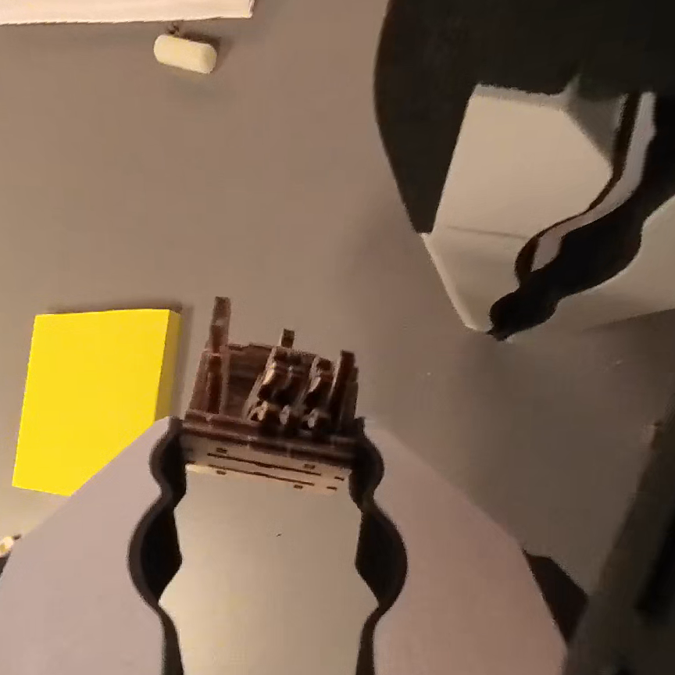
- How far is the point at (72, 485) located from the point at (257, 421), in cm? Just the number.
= 15.7
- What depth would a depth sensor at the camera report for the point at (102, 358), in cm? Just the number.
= 25.4
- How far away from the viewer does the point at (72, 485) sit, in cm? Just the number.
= 24.3
